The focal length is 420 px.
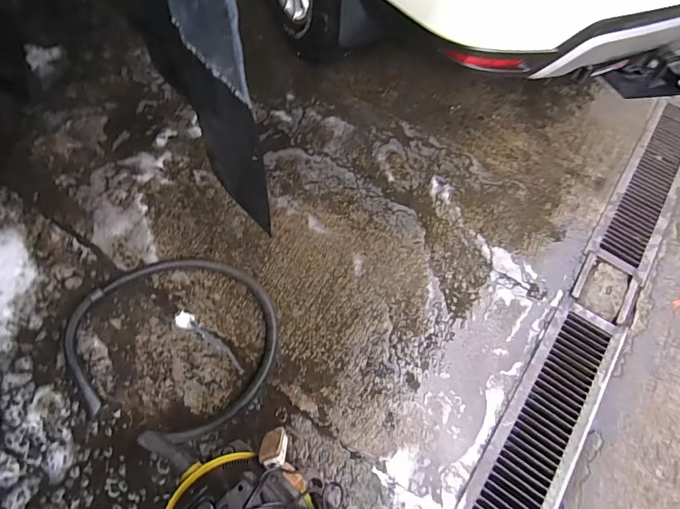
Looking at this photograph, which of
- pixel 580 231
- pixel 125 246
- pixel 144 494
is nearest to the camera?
pixel 144 494

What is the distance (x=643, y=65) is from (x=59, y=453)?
7.064ft

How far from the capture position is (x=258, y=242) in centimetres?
147.6

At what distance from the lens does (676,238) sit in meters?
1.630

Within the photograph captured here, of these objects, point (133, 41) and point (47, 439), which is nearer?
point (47, 439)

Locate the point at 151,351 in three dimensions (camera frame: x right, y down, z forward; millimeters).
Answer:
(-573, 294, 1290)

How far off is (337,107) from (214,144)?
70.6cm

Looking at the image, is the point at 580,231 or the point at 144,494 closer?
the point at 144,494

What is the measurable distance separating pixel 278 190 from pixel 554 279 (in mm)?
1061

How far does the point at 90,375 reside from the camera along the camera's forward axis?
124.3cm

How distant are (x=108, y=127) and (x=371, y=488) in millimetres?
1580

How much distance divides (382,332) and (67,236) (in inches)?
43.45

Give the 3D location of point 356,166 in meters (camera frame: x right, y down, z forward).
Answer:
(0.064, -0.349, 1.671)

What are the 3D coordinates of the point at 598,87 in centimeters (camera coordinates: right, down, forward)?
(119.3, -77.1, 194.3)

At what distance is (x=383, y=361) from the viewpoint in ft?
4.363

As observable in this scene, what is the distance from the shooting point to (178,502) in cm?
85.2

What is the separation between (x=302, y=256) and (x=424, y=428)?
67.1cm

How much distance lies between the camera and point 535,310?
1.447m

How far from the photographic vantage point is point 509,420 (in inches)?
50.26

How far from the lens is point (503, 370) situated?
1346mm

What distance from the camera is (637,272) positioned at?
1.542 metres

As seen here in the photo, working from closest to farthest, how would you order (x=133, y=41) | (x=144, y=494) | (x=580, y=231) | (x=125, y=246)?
(x=144, y=494) → (x=125, y=246) → (x=580, y=231) → (x=133, y=41)

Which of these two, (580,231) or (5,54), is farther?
(580,231)
